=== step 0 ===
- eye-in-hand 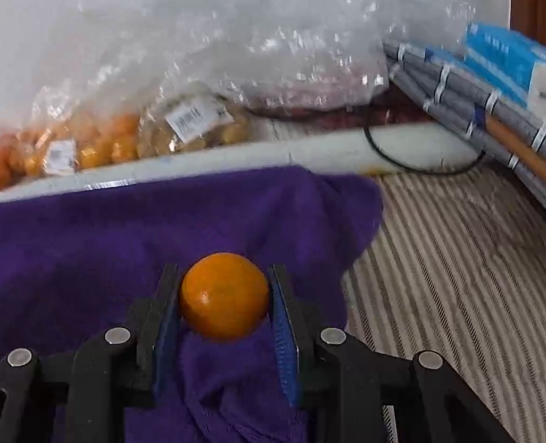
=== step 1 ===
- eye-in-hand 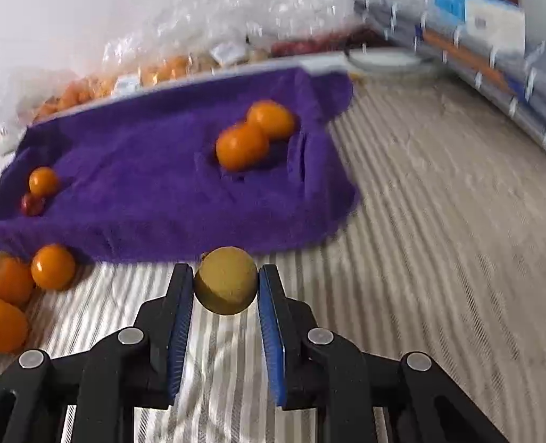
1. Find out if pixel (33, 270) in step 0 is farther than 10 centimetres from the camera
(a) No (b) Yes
b
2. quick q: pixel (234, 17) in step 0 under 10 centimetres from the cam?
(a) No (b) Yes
a
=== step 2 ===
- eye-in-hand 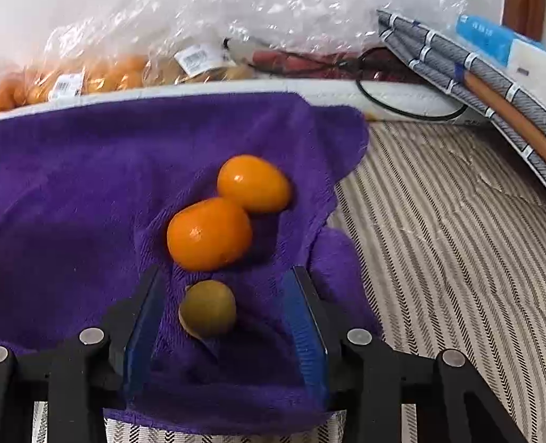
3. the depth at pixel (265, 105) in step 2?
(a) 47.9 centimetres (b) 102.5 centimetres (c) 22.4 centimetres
c
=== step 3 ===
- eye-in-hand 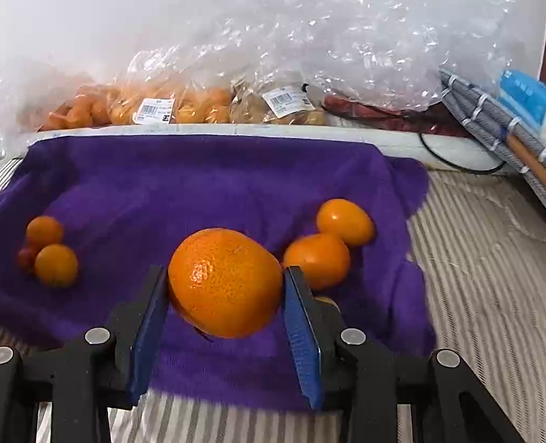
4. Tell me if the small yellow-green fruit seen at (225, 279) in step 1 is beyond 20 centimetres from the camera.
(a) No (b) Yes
a
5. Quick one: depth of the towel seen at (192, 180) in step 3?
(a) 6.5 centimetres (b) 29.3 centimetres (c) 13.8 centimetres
b
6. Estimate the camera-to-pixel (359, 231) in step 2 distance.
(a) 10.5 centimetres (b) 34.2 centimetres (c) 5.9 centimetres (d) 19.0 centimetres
d
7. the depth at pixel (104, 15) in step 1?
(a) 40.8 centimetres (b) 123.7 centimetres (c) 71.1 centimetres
a
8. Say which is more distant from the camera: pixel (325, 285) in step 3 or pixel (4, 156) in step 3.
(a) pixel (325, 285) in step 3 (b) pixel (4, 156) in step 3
b
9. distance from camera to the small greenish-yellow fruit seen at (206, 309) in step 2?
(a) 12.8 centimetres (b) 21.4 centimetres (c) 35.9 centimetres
a
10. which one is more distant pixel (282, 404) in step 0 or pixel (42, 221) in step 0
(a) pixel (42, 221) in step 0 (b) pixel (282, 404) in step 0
a
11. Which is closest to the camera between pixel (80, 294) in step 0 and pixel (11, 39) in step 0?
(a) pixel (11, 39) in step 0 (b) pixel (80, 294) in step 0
b
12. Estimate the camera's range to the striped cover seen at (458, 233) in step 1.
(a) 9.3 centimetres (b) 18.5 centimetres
b
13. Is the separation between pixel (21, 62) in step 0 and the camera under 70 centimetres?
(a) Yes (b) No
a
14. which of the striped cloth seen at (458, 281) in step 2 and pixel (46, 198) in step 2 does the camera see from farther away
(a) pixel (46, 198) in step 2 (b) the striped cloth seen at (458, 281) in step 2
a
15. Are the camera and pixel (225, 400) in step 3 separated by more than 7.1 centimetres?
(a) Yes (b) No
a
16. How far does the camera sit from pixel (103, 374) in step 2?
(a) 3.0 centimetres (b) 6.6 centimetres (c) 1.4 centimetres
b
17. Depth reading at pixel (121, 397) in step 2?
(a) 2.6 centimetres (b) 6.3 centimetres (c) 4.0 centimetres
b
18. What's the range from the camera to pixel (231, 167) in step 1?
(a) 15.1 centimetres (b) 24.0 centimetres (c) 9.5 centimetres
b
